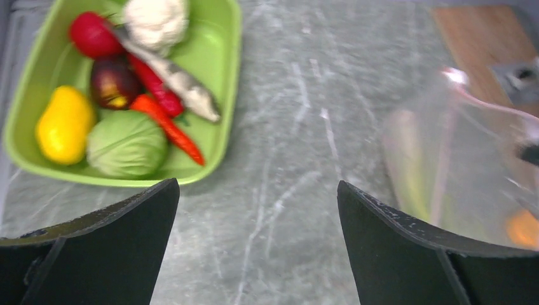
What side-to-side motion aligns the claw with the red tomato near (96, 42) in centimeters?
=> Left 25.7 centimeters
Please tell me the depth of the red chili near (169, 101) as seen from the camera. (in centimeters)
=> Approximately 43.1 centimeters
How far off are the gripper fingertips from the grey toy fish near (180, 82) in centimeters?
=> Approximately 32.4 centimeters
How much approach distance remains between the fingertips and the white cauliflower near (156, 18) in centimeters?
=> Approximately 35.3 centimeters
